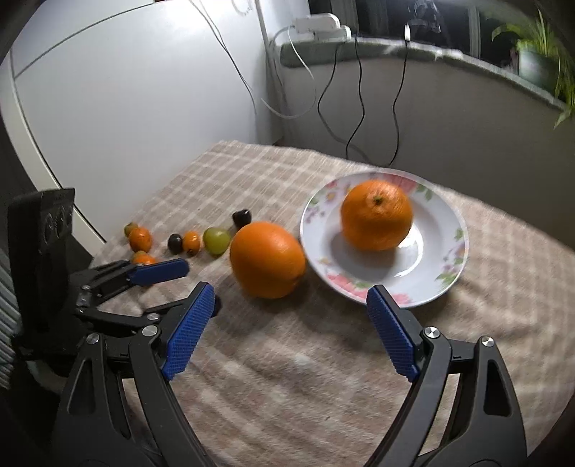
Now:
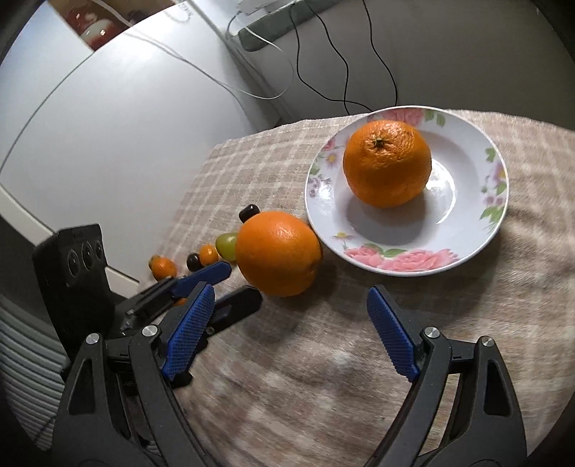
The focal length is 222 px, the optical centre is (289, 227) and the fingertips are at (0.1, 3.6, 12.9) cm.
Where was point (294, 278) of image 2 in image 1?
[280, 285]
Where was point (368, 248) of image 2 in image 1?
[344, 276]
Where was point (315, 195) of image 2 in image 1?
[310, 222]
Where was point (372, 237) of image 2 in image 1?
[348, 269]
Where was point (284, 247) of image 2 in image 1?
[279, 257]
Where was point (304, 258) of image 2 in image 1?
[293, 270]
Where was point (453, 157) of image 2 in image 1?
[428, 227]
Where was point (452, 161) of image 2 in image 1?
[427, 230]
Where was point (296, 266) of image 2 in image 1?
[285, 275]
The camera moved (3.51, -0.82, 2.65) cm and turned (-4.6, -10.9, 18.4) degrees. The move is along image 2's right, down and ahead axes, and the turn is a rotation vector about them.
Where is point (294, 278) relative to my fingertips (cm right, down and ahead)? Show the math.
Same point in image 1: (280, 285)
Lens distortion: small
Without the rotation = (280, 285) rotated by (4.6, 10.9, -18.4) degrees = (338, 261)
Parallax in x = 338 − 294 = 44 px
Pixels from centre = 338 − 289 = 49 px
Depth = (focal length × move right − pixels from centre × move ahead) / parallax = (222 × 3.51 − 49 × 2.65) / 44 = (779.22 − 129.85) / 44 = 649.37 / 44 = 14.8 cm
Right of the camera = (x − centre x) × depth / focal length = (294 − 289) × 14.8 / 222 = 0.3 cm
Down from the camera = (y − centre y) × depth / focal length = (278 − 227) × 14.8 / 222 = 3.4 cm
From the fingertips = (right, down, depth) − fingertips = (0.3, 3.4, 14.8) − (0.1, 3.6, 12.9) = (0.2, -0.2, 1.9) cm
Would closing now pinch that exact spot? no
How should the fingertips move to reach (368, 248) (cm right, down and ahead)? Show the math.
Same point in image 1: (344, 276)
Lens distortion: small
Without the rotation = (344, 276) rotated by (4.6, 10.9, -18.4) degrees = (401, 233)
Parallax in x = 401 − 368 = 33 px
Pixels from centre = 401 − 289 = 112 px
Depth = (focal length × move right − pixels from centre × move ahead) / parallax = (222 × 3.51 − 112 × 2.65) / 33 = (779.22 − 296.8) / 33 = 482.42 / 33 = 14.6 cm
Right of the camera ≈ 5.5 cm
Down from the camera ≈ 1.4 cm
From the fingertips = (right, down, depth) − fingertips = (5.5, 1.4, 14.6) − (0.1, 3.6, 12.9) = (5.4, -2.2, 1.7) cm
Would closing now pinch that exact spot? no
